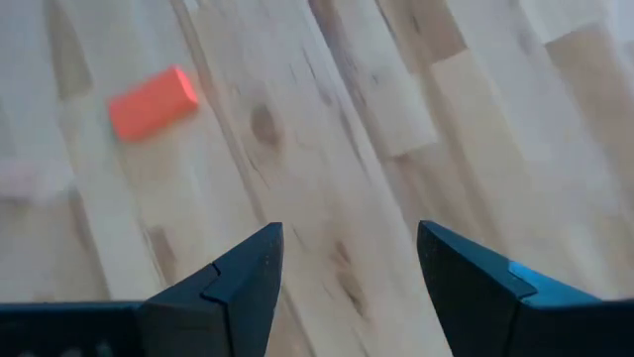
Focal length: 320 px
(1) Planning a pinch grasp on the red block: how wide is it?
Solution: 0.035 metres
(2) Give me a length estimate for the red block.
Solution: Roughly 0.065 metres.
